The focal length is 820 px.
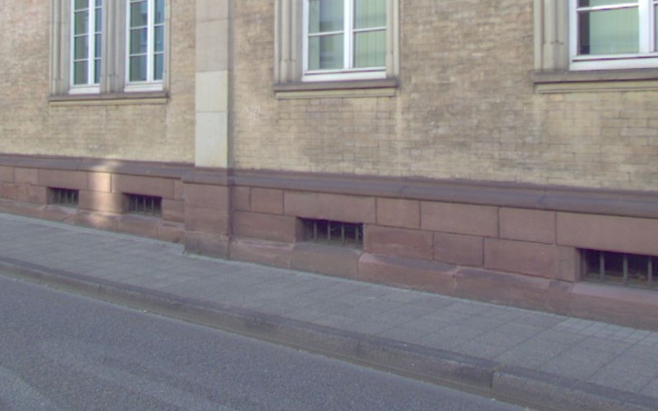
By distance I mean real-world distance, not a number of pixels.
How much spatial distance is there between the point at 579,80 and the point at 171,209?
535 cm

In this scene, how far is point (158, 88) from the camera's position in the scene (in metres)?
10.3

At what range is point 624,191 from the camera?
6.15 meters

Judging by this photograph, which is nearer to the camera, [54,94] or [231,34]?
[231,34]

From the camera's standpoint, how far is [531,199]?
21.5 feet

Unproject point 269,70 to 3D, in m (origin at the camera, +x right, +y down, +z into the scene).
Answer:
(-0.62, -1.36, 8.41)

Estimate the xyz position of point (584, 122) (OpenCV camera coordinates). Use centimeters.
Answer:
(192, -62, 630)

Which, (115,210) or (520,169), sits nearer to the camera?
(520,169)

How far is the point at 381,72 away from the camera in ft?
25.5

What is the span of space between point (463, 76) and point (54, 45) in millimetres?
7002

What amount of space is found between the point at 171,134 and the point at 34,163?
3259 millimetres

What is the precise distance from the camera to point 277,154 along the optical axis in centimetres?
838

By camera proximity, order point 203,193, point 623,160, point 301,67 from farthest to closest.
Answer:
point 203,193 > point 301,67 > point 623,160

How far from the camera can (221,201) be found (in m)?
8.70

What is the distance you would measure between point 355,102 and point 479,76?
1.31 m

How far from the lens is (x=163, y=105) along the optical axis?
10021 mm

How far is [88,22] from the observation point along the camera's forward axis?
36.8 feet

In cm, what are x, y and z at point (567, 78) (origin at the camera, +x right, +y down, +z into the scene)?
(181, -95, 630)

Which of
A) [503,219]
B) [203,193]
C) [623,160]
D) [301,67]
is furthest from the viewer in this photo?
[203,193]

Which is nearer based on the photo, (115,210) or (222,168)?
(222,168)

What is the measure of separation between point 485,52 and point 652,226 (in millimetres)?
1843

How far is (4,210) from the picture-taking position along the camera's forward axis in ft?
40.8

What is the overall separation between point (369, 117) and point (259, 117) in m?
1.43
